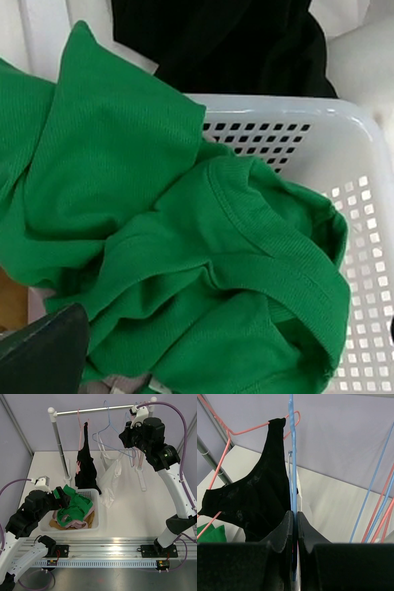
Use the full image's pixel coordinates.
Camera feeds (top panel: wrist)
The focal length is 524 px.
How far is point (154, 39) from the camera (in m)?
0.413
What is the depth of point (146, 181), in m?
0.297
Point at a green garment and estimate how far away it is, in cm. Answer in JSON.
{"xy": [157, 260], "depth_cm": 27.4}
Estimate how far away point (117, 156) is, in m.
0.281
